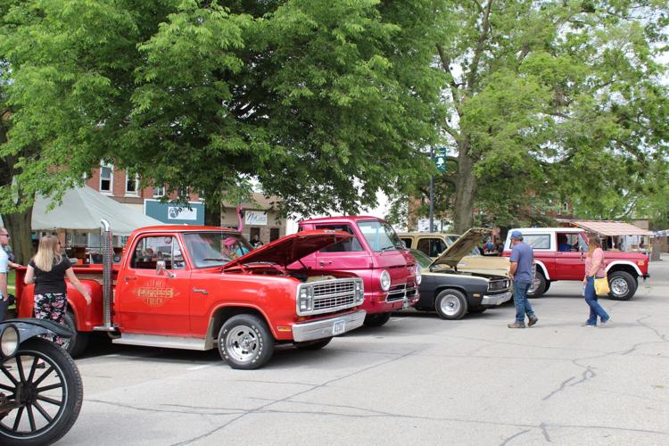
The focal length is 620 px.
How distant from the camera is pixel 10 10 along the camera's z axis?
14.4 meters

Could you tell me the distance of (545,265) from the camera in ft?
61.4

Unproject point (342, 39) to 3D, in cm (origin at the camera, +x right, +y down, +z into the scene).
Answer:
(16, -348, 1184)

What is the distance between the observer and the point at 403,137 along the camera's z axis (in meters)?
15.5

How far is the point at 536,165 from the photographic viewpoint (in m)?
26.0

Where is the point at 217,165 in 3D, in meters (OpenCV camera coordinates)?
(-2.48, -1.22, 13.18)

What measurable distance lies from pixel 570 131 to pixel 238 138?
15914 millimetres

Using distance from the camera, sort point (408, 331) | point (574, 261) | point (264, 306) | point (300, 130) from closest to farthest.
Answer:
point (264, 306), point (408, 331), point (300, 130), point (574, 261)

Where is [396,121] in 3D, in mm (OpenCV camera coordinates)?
(1406, -2296, 14141)

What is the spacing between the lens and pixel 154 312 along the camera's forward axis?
8297 mm

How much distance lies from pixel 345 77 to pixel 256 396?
7.52 metres

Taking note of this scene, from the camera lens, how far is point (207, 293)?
7.98m

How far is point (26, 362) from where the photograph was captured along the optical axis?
4.57 metres

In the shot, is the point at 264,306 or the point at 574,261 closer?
the point at 264,306

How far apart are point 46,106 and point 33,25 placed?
1.72 m

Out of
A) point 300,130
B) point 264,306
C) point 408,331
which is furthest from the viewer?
point 300,130

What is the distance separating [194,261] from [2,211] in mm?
10635

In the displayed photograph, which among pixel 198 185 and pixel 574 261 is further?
pixel 574 261

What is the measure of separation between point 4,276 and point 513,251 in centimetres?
837

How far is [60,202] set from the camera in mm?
14828

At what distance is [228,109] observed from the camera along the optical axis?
14.1 m

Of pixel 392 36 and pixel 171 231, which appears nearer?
pixel 171 231

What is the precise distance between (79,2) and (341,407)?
8496mm
